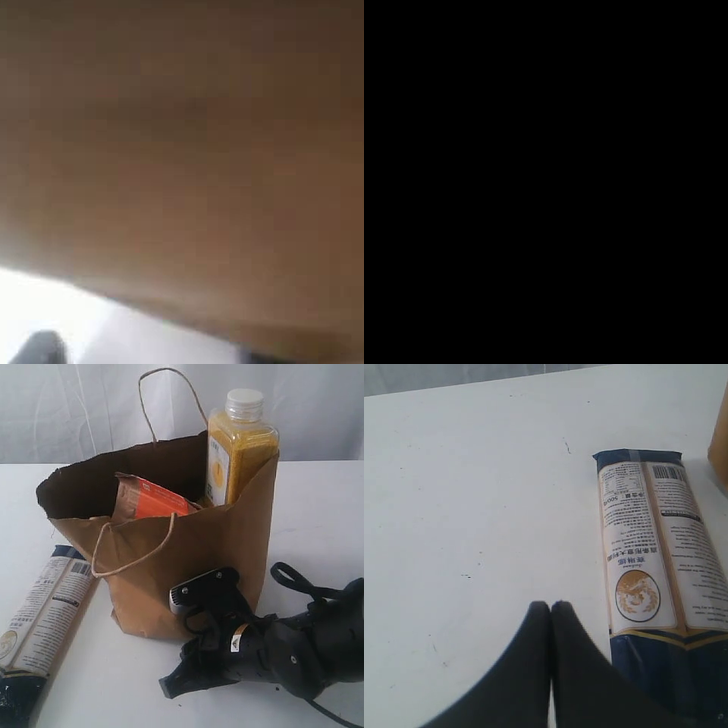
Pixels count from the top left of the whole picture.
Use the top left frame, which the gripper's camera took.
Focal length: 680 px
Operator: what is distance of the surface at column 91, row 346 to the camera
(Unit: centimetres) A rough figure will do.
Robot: about 13 cm
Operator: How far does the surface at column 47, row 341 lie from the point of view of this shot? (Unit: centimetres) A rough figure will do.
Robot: about 11 cm
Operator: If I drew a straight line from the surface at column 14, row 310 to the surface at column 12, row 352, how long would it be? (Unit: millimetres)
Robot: about 8 mm
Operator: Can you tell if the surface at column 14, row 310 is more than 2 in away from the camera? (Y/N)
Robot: Y
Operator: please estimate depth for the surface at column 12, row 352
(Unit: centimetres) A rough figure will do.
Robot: about 13 cm
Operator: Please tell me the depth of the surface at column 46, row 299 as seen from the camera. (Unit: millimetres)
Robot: about 132 mm
